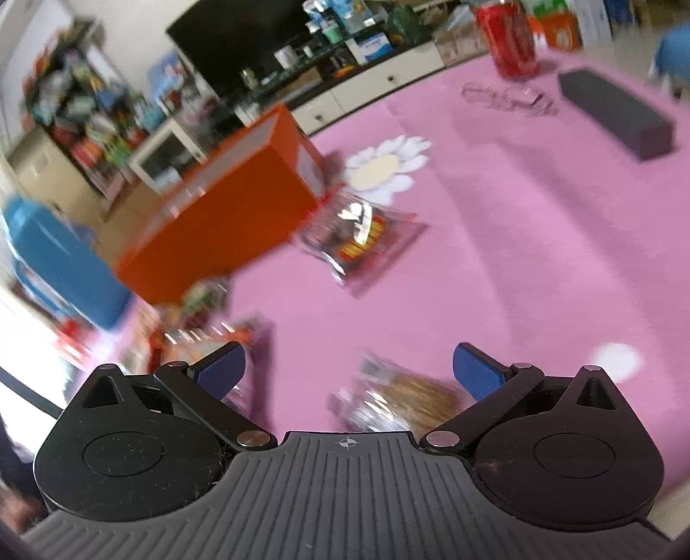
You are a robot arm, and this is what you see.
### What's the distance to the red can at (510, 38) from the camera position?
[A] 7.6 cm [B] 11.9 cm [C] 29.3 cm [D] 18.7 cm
C

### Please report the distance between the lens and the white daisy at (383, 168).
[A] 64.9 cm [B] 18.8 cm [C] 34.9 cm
C

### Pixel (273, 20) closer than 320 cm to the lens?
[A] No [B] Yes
B

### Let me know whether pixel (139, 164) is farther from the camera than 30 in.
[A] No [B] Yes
B

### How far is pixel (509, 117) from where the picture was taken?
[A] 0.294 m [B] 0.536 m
A

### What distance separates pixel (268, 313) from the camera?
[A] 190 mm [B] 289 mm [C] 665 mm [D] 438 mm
B

